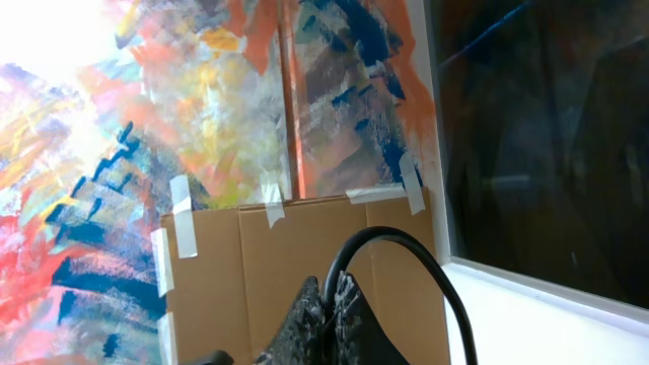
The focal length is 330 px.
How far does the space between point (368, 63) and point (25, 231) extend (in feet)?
3.472

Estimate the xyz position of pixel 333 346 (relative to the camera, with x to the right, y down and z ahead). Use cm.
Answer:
(0.2, 3.2, 6.3)

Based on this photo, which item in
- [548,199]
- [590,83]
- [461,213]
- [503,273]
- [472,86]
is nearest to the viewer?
[590,83]

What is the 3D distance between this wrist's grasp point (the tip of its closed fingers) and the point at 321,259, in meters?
0.925

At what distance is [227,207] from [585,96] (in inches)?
34.25

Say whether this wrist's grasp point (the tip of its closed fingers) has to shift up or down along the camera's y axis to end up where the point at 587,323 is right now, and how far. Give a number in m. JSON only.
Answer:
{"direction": "down", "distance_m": 0.223}

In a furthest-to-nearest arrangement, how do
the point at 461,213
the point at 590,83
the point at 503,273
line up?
1. the point at 461,213
2. the point at 503,273
3. the point at 590,83

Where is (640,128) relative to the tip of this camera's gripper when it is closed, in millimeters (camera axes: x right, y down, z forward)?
(515, -120, 432)

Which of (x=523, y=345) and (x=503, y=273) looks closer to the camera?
(x=523, y=345)

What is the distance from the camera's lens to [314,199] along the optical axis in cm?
99.7

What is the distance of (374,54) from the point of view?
1.028 meters

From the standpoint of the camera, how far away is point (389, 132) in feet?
3.406

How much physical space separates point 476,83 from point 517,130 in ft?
0.635

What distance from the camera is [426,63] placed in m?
1.055

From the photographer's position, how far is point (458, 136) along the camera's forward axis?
980 mm

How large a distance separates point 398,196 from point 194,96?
2.228 feet

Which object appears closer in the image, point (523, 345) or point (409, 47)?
point (523, 345)

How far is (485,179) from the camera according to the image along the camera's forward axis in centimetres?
88.6

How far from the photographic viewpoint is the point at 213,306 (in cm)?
94.2

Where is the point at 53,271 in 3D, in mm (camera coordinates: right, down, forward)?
(-708, 238, 859)

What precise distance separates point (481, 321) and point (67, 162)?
1186mm

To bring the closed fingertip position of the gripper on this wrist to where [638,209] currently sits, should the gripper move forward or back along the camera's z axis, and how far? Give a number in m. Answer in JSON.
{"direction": "forward", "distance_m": 0.447}

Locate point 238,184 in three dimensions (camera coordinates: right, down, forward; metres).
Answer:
(-0.241, 0.009, 0.959)

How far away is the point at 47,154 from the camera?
861mm

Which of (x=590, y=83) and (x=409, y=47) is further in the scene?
(x=409, y=47)

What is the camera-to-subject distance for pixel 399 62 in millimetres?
1040

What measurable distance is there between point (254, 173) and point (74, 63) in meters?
0.562
